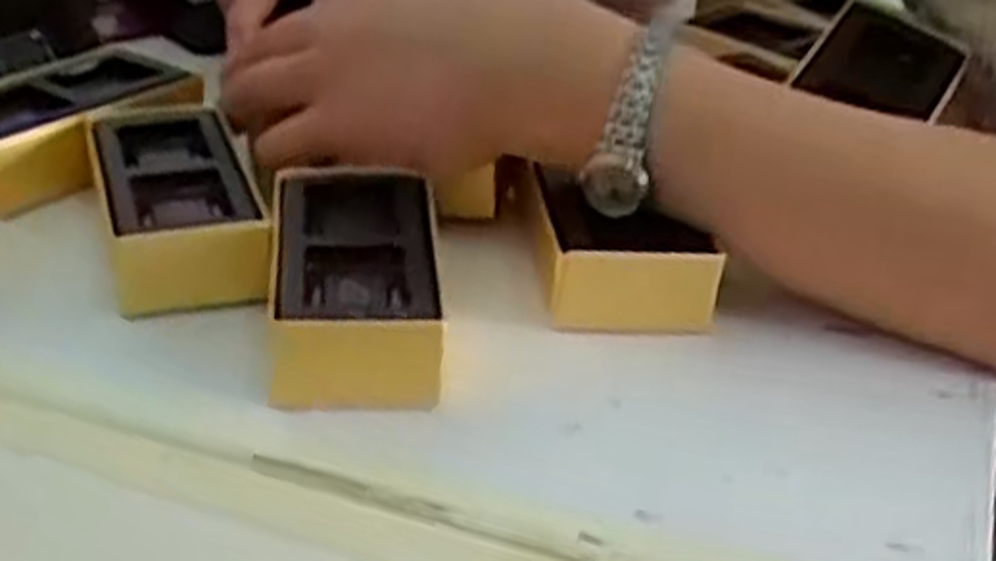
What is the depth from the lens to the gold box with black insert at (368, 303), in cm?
42.7
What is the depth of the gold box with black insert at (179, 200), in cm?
47.3
